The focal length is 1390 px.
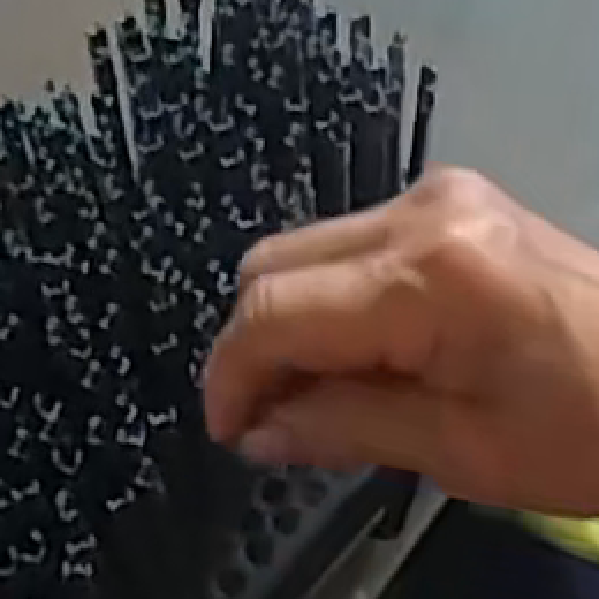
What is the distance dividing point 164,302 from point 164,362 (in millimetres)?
17

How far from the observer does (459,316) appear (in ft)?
0.95

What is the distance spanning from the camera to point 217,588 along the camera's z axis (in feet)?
1.32

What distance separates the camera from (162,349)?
0.35m

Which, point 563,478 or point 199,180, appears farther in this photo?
point 199,180

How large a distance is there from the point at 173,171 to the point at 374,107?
0.06 metres

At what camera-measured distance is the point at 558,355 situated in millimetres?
292

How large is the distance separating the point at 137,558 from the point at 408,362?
11.2 cm

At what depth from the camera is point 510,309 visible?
288mm

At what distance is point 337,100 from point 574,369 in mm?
129

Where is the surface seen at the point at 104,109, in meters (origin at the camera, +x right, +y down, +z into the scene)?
(-0.055, -0.054, 0.389)

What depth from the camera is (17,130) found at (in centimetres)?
38.3

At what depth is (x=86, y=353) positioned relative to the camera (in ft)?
1.14

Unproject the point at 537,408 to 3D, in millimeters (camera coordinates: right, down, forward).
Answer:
(50, 23, 297)

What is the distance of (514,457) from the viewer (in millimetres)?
302

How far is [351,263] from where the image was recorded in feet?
0.99

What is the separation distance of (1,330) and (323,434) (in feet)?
0.29

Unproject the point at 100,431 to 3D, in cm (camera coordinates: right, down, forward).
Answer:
(-4.8, 3.2, 34.0)

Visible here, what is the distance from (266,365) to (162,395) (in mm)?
48

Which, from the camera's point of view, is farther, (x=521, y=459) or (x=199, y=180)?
(x=199, y=180)
